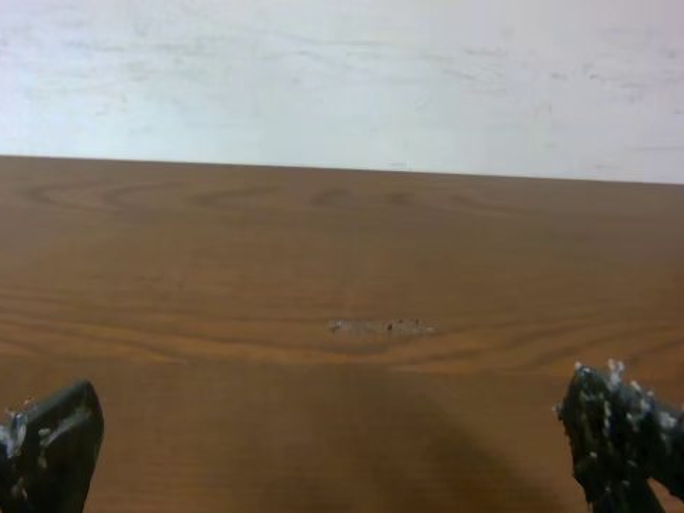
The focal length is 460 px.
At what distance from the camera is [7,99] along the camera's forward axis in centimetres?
55.4

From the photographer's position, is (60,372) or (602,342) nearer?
(60,372)

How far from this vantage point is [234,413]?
0.288 m

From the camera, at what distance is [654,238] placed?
0.515 meters

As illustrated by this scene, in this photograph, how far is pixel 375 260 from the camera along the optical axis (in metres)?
0.443

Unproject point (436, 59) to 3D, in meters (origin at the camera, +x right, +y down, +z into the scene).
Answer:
(0.111, -0.232, 0.547)

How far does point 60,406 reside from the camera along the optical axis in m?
0.080

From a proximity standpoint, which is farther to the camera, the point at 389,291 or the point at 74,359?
the point at 389,291

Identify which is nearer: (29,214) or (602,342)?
(602,342)

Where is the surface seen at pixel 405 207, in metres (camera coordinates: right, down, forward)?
(0.072, -0.057, 0.538)

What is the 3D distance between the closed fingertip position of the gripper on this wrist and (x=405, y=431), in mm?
211

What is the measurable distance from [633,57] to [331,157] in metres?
0.374

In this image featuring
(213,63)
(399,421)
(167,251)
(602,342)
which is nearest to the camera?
(399,421)

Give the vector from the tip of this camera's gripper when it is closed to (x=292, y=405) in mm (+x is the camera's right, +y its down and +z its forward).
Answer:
(-27, 61, 202)

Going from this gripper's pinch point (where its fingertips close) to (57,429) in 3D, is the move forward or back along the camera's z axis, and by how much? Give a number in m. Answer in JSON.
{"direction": "back", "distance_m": 0.017}

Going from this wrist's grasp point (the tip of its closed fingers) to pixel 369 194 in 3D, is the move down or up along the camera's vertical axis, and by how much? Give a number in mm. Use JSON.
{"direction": "up", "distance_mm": 109}

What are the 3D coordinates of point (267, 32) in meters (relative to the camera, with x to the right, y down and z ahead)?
(-0.086, -0.258, 0.524)

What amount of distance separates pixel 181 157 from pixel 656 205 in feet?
1.982

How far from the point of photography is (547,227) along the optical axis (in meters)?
0.520

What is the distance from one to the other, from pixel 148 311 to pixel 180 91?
0.319 metres

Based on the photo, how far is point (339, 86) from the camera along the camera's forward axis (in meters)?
0.560

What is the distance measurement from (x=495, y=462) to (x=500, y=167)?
440 millimetres

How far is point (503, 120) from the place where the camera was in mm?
589

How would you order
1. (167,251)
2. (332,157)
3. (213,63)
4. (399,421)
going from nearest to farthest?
(399,421), (167,251), (213,63), (332,157)

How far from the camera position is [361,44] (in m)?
0.535

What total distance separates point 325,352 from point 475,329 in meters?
0.122

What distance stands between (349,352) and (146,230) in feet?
0.842
